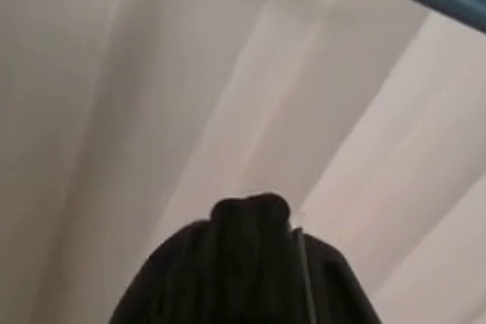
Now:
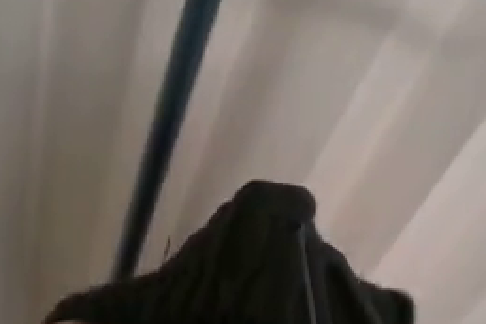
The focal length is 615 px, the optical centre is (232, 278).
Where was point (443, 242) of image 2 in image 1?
[344, 225]
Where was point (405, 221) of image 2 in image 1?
[304, 203]
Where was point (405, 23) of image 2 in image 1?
out of view
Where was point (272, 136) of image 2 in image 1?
[155, 107]
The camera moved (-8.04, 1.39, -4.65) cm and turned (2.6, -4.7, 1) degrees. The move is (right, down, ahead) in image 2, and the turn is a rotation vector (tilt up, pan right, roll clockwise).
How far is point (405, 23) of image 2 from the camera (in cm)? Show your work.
Match in image 1: out of view, so can't triangulate
Depth by eye ≈ 61.2 cm
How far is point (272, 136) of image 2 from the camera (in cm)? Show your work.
Match in image 1: (155, 107)
Lens distortion: small
Corrected for the turn = (155, 107) rotated by (-2.6, 4.7, -1) degrees = (204, 139)
Disparity in x = 204 − 272 = -68 px
Pixels from centre = 204 − 232 = -28 px
Depth = (focal length × move right − pixels from centre × move ahead) / disparity = (615 × (-8.04) − (-28) × (-4.65)) / (-68) = (-4944.6 − 130.2) / (-68) = -5074.8 / (-68) = 74.6 cm
